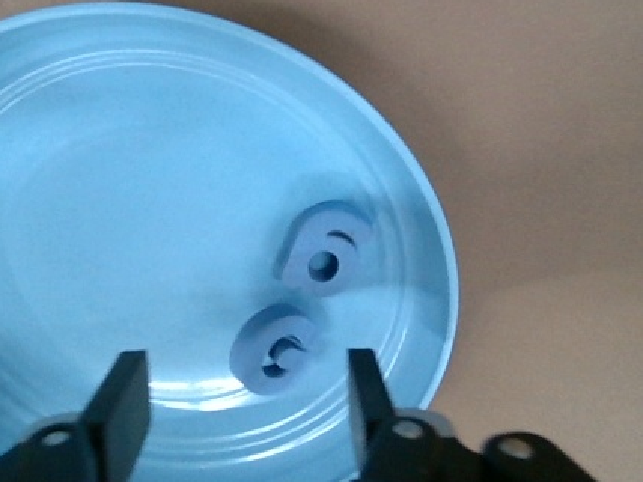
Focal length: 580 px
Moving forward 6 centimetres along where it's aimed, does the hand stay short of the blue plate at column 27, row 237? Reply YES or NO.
NO

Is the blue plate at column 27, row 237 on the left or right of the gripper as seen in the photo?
left

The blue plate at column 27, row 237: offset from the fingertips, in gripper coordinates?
7.9 centimetres left / 2.8 centimetres up / 4.4 centimetres forward

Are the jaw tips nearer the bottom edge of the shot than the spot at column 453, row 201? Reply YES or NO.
YES

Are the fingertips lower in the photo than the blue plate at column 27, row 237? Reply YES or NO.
YES

